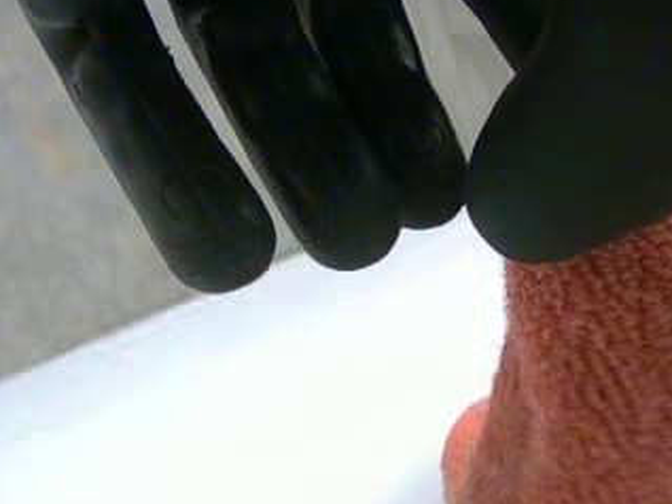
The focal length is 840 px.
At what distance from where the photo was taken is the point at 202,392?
508 mm

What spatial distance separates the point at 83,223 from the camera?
671mm

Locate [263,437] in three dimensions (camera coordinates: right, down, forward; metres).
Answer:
(-0.035, 0.093, 0.422)

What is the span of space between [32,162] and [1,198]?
36 mm

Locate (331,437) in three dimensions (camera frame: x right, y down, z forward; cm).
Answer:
(-0.1, 8.8, 39.4)

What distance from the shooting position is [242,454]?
1.354 ft

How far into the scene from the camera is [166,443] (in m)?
0.461

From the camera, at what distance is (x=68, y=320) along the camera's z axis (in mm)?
688

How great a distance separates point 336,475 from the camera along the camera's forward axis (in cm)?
36.2

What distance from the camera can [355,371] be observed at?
1.481 feet

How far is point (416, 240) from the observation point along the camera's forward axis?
0.622 m

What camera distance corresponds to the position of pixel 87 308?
0.688m

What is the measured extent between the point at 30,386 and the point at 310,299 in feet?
0.741

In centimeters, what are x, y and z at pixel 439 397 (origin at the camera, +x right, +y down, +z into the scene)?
(5.0, 6.9, 39.1)
